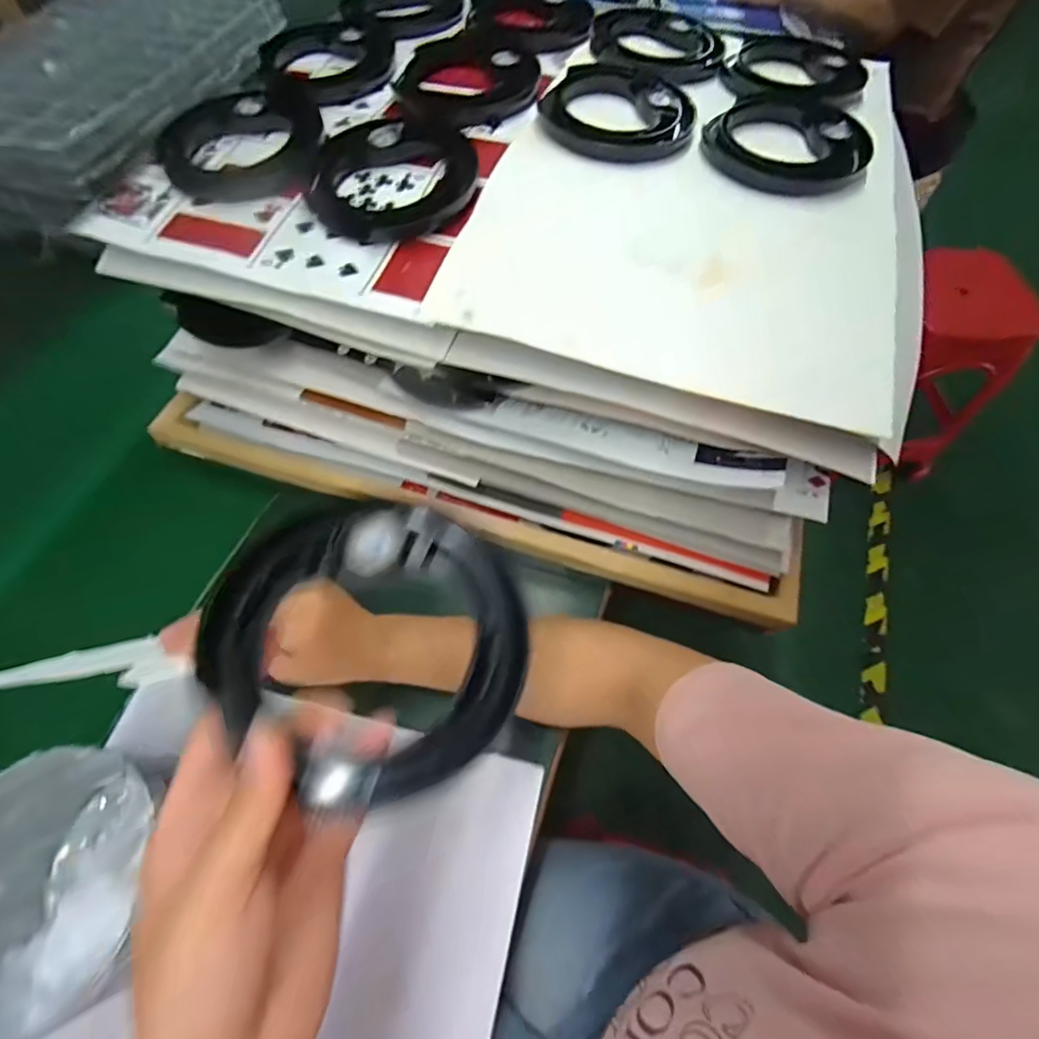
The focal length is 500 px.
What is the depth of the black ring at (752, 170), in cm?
41.1
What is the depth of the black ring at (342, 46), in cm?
46.3
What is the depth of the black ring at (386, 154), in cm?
38.6
